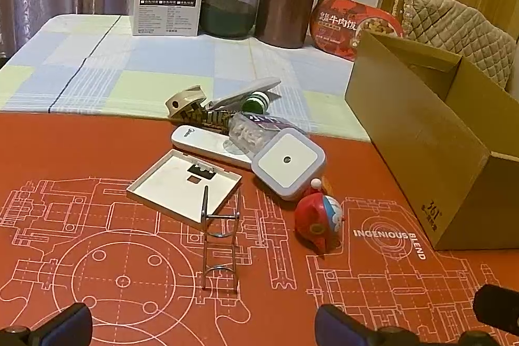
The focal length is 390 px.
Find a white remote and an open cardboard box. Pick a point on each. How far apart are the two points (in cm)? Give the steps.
White remote: pixel (207, 145), depth ≈ 43.7 cm
Open cardboard box: pixel (455, 143), depth ≈ 32.9 cm
Gap across the image ≈ 24.7 cm
Depth gap = 43.7 - 32.9 = 10.8 cm
Distance = √(gap across the image² + depth gap²) = √(24.7² + 10.8²) = 27.0 cm
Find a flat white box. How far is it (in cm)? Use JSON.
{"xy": [184, 185], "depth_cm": 40.2}
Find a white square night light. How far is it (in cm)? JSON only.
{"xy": [287, 161], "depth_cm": 38.9}
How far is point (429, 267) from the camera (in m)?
0.352
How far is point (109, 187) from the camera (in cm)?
38.8
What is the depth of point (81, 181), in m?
0.390
